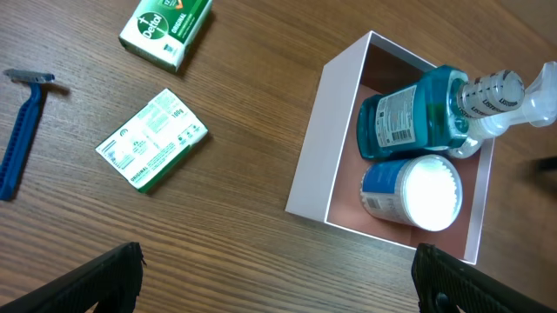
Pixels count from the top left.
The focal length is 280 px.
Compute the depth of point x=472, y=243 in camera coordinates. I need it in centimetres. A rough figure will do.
Estimated at 30 cm.
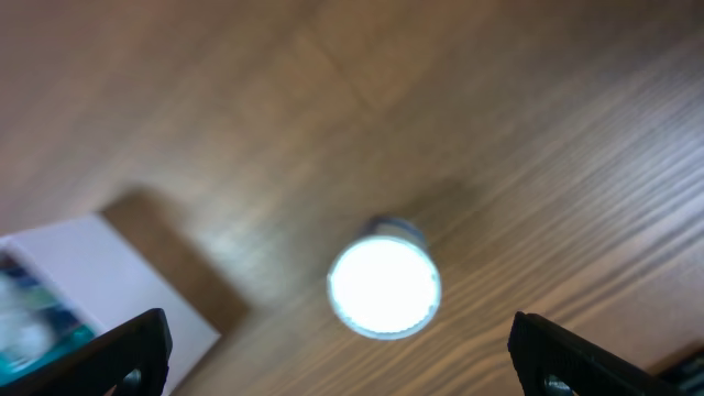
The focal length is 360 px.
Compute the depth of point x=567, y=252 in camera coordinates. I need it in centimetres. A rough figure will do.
Estimated at 32 cm.
